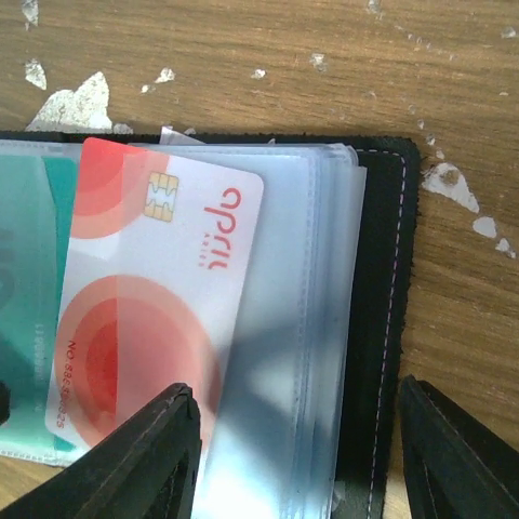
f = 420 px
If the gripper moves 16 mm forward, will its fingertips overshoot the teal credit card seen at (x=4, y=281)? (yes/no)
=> No.
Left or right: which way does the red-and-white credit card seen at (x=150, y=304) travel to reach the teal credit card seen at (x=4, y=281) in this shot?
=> Left.
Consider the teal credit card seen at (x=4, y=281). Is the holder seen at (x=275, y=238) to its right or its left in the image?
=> Right.
